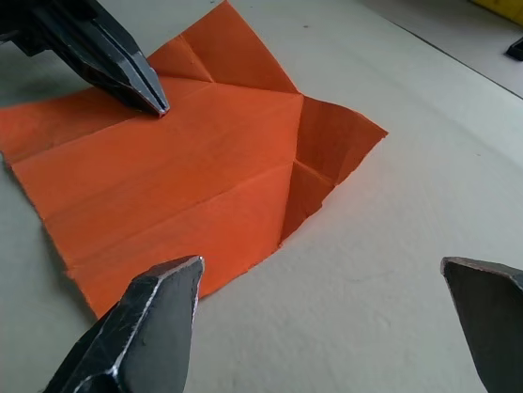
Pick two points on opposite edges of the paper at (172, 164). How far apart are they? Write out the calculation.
True size ≈ 14.9 cm
Edge pixels: (49, 232), (302, 94)
Size in pixels = √((302 - 49)² + (232 - 94)²) = 288 px
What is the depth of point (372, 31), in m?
0.266
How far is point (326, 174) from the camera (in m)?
0.187
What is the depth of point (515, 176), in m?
0.195
